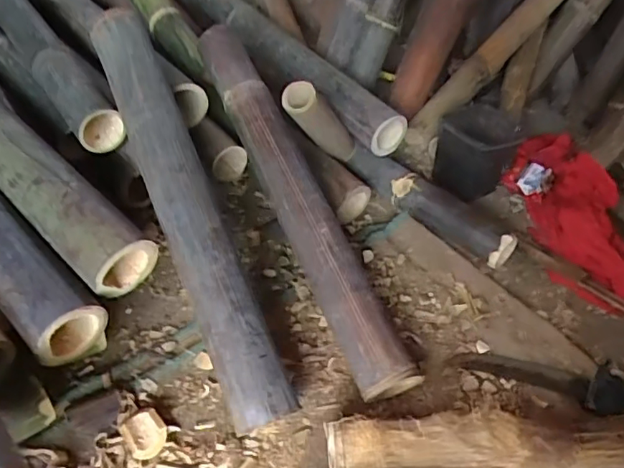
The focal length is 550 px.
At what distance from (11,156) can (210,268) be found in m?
0.27

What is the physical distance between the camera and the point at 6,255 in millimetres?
566

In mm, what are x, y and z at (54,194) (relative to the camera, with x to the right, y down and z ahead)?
(-283, -44, 607)

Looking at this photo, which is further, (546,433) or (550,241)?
(550,241)

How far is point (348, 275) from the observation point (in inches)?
25.95

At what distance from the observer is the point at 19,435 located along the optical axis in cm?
55.3

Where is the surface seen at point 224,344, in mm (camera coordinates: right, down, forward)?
(-92, 115, 577)

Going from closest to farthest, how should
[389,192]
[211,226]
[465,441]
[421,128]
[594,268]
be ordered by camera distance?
[465,441] < [211,226] < [594,268] < [389,192] < [421,128]

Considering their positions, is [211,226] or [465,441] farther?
[211,226]

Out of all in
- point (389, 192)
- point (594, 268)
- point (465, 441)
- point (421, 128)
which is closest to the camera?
point (465, 441)

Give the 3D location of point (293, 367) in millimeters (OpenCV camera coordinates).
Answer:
(-22, 162, 667)

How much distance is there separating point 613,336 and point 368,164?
1.436ft

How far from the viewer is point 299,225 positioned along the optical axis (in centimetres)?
69.8

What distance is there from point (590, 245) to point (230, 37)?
0.64 m

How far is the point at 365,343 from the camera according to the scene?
621 mm

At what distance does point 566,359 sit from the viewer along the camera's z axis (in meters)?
0.71

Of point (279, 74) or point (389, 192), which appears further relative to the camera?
point (279, 74)

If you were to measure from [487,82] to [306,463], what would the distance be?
0.81m

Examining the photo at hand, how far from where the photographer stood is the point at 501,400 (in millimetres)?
669

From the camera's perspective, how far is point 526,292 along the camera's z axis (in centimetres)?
81.1

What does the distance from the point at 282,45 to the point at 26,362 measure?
2.358 ft

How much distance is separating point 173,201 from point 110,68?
0.22m

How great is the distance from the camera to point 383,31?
1093 mm
